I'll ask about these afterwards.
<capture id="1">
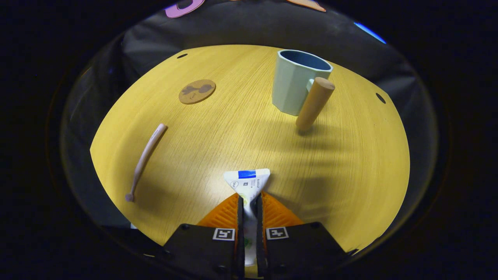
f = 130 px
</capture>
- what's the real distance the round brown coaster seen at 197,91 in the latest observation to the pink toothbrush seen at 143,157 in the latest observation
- 0.174 m
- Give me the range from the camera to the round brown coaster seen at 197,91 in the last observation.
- 0.214 m
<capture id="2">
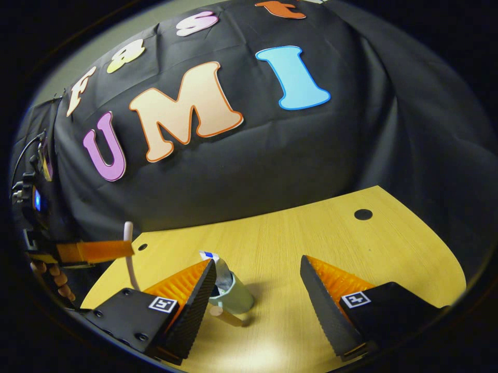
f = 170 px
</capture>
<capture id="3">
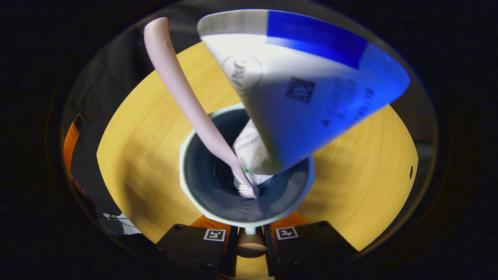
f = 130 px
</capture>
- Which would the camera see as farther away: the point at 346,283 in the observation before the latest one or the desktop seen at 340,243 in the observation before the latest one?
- The desktop seen at 340,243 in the observation before the latest one
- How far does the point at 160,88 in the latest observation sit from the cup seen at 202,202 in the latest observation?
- 0.313 m
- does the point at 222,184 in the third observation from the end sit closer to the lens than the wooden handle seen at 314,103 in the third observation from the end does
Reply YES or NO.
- NO
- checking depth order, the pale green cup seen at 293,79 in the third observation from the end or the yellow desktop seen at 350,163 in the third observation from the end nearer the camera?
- The pale green cup
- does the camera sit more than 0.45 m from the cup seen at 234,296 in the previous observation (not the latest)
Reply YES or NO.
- NO
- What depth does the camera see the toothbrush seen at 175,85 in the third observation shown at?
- 0.046 m
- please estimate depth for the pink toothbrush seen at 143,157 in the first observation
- 0.152 m
